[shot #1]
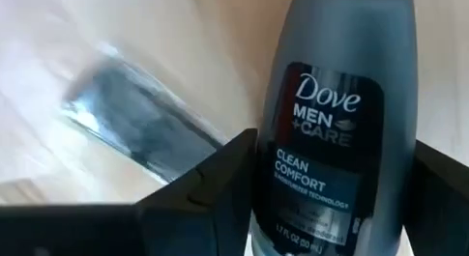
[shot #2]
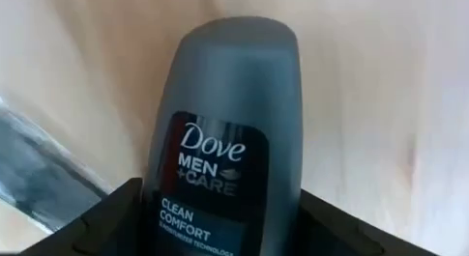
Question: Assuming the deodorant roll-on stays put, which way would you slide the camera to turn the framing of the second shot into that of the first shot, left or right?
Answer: Left

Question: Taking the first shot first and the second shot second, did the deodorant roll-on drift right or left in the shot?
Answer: Left

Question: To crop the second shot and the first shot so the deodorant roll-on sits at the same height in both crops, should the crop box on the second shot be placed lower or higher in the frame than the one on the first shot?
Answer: Lower

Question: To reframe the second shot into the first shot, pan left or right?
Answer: Left

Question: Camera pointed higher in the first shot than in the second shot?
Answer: No

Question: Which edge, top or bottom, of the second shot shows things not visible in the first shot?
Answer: Top

